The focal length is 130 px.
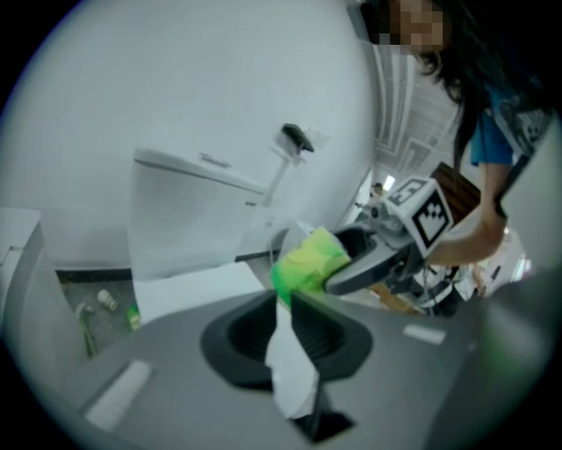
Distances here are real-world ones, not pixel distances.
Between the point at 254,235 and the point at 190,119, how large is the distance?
890 mm

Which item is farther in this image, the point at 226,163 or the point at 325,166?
the point at 325,166

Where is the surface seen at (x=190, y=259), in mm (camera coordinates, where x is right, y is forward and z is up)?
(-273, 339, -103)

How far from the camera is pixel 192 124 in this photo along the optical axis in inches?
15.50

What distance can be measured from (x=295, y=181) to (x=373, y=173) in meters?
3.600

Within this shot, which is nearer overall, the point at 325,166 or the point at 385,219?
the point at 385,219

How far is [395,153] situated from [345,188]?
1.465 m

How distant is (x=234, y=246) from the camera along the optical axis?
0.463 meters

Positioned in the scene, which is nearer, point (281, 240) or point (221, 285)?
point (221, 285)

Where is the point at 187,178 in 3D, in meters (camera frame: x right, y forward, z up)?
(-0.194, 0.229, 0.094)

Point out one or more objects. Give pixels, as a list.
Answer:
- thin white strip (292, 360)

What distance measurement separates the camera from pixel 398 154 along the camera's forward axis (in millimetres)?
2194

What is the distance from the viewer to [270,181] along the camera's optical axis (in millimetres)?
894

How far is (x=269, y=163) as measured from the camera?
797mm

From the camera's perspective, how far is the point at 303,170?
3.559 ft

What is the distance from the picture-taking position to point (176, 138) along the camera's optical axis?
38.3cm

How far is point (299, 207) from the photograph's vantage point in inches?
54.77

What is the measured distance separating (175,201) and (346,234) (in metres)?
0.346
